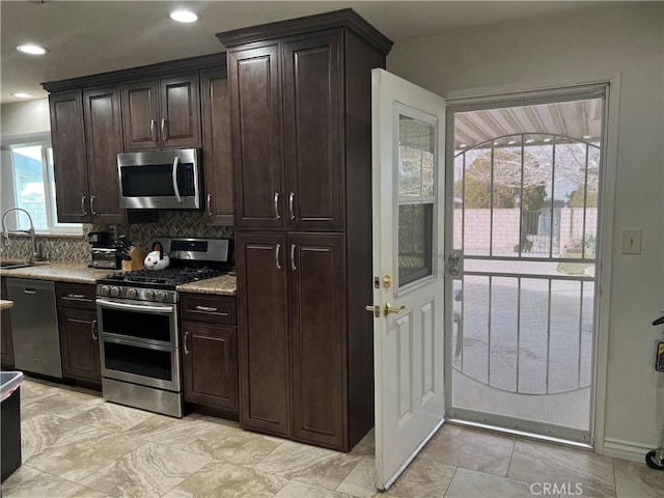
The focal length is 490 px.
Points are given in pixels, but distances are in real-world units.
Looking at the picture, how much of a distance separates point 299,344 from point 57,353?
218 cm

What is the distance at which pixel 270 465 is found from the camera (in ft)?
8.59

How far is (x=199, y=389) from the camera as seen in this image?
10.3 feet

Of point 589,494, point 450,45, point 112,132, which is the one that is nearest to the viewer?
point 589,494

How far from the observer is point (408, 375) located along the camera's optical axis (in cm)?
259

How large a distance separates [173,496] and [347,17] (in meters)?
2.49

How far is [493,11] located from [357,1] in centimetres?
72

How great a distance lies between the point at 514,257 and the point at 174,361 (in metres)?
2.23

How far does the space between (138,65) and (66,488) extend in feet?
8.75

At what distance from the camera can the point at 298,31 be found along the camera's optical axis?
8.44ft

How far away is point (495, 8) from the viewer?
2.46 meters

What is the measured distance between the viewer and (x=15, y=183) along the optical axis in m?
4.99

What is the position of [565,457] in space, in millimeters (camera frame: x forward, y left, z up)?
(2660, -1275, -1134)

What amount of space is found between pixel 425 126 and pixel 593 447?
201cm

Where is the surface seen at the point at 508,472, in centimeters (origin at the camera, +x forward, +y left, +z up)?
(252, -91, -115)

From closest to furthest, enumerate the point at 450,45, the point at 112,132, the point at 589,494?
1. the point at 589,494
2. the point at 450,45
3. the point at 112,132

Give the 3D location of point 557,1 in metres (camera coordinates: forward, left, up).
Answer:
(2.38, -1.10, 1.21)

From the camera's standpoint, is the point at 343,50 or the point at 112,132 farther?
the point at 112,132

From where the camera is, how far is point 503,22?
267 centimetres

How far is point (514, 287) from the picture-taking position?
2.95m

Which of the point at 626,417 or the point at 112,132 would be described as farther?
the point at 112,132

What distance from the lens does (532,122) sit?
9.18ft
